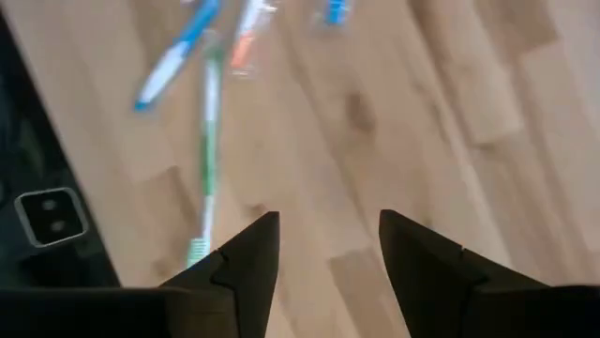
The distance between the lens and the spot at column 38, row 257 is 24 centimetres.
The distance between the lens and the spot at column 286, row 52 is 24 centimetres.
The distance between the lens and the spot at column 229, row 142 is 25 centimetres.
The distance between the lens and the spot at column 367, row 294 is 24 centimetres.
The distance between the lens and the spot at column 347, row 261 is 24 centimetres.
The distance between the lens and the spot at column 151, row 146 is 26 centimetres.
